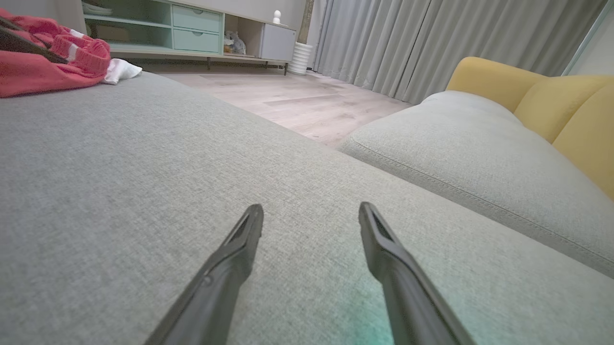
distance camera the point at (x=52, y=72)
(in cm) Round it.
22 centimeters
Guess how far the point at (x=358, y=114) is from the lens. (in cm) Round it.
198 centimeters
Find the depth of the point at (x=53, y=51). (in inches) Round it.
9 inches
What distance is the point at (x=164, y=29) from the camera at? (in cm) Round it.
167 centimeters
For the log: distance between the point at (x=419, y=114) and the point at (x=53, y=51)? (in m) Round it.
0.70 meters
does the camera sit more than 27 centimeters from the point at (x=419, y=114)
yes
